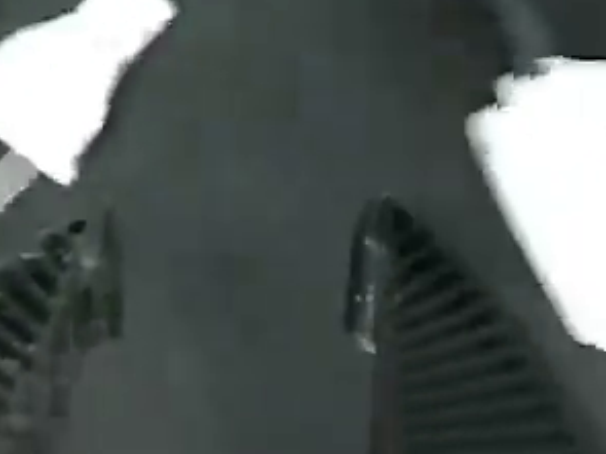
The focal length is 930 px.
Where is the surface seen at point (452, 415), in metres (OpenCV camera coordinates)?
(0.014, 0.018, 0.096)

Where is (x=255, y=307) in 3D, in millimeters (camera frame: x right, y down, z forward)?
(-10, 17, 207)

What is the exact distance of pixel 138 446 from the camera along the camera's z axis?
0.746 ft

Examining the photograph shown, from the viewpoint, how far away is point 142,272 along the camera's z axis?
20.1 cm

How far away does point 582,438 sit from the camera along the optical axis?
96 millimetres

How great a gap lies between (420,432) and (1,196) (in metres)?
0.123

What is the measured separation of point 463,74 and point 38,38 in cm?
8.1

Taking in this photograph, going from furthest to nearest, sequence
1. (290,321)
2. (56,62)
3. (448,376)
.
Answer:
1. (290,321)
2. (56,62)
3. (448,376)

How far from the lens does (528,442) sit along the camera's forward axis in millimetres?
94

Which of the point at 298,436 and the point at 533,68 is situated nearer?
the point at 533,68

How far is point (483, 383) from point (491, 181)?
0.097m

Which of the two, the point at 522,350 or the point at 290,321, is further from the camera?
the point at 290,321

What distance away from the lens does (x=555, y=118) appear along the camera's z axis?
173mm

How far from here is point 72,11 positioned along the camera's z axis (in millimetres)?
169

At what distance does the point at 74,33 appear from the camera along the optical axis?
0.555ft

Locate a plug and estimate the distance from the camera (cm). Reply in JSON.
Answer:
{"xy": [56, 70], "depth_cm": 17.2}

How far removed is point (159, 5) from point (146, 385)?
0.092 metres

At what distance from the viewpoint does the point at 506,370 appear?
4.06 inches
